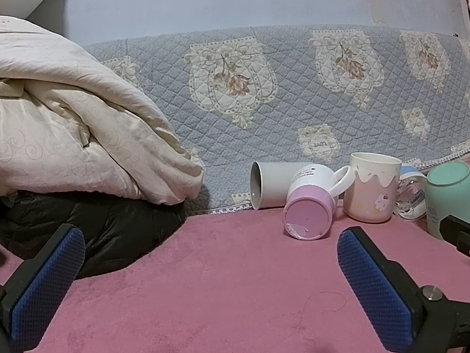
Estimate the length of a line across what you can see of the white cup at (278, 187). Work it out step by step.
Actual size ≈ 7.2 cm
Endpoints: (278, 207), (279, 162)
Size in the image = sqrt((279 - 278)^2 + (207 - 162)^2) = 45 px
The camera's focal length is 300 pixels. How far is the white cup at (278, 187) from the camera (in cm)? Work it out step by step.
Depth = focal length * actual size / size in the image = 300 * 7.2 / 45 = 48.0 cm
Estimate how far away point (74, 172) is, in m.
0.30
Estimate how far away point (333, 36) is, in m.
0.65
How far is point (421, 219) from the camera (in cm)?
38.2
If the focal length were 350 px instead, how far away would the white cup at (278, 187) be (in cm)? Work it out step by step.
Depth = focal length * actual size / size in the image = 350 * 7.2 / 45 = 56.0 cm
